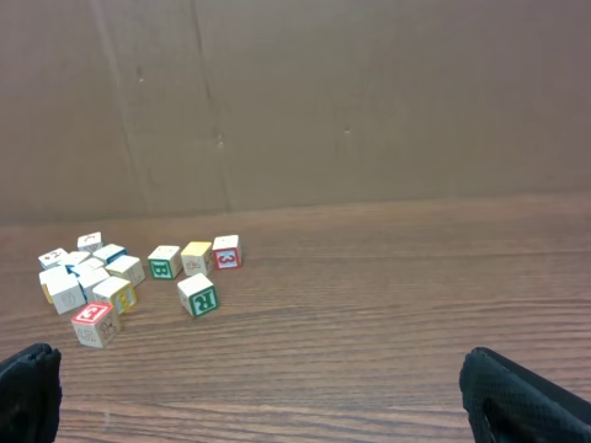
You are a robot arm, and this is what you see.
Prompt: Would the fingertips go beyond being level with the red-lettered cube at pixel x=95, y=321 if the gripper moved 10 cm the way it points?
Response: Nope

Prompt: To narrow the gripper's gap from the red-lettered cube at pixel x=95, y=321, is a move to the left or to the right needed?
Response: Left

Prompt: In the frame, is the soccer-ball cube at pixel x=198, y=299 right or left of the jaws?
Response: Left

